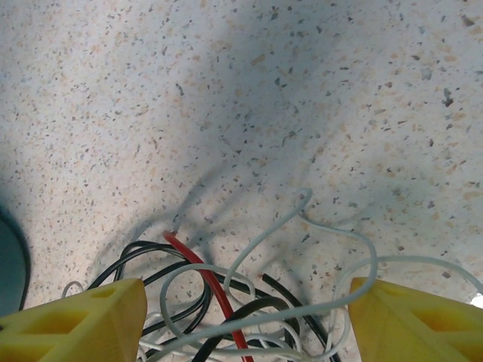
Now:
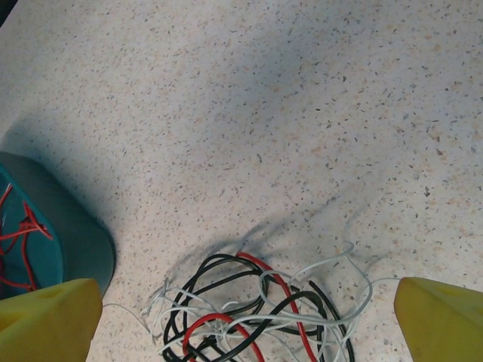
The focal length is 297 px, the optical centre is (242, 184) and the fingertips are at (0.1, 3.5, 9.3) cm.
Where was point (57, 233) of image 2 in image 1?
out of view
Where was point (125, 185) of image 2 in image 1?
[24, 159]
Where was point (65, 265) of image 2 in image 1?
out of view
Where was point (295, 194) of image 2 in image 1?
[235, 135]
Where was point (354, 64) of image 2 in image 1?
out of view
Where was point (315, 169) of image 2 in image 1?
[259, 91]
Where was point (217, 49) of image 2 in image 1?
out of view
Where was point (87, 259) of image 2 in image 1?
out of view
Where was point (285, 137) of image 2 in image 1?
[211, 49]
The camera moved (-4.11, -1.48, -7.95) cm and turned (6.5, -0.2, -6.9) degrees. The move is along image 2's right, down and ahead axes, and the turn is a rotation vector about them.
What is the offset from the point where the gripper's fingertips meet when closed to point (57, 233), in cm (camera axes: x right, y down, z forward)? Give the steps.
In image 1: out of view, so can't triangulate
Depth ~ 24.0 cm
Right of the camera ~ -15.2 cm
Down from the camera ~ 4.0 cm
From the fingertips = (right, down, depth) - fingertips = (-15.2, 4.0, 24.0) - (0.1, 3.5, 9.3) = (-15.3, 0.5, 14.7) cm
Between the fingers? no
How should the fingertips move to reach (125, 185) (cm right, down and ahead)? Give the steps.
In image 1: (24, 159)
Lens distortion: small
Without the rotation = (24, 159) rotated by (-6.5, 0.2, 6.9) degrees = (30, 167)
Parallax in x = 30 - 125 = -95 px
Pixels from centre = 30 - 242 = -212 px
Depth = (focal length * move right - pixels from centre * move ahead) / parallax = (297 * (-4.11) - (-212) * (-7.95)) / (-95) = (-1220.67 - 1685.4) / (-95) = -2906.07 / (-95) = 30.6 cm
Right of the camera = (x - centre x) * depth / focal length = (125 - 242) * 30.6 / 297 = -12.1 cm
Down from the camera = (y - centre y) * depth / focal length = (185 - 184) * 30.6 / 297 = 0.1 cm
From the fingertips = (right, down, depth) - fingertips = (-12.1, 0.1, 30.6) - (0.1, 3.5, 9.3) = (-12.2, -3.4, 21.3) cm
Between the fingers? no
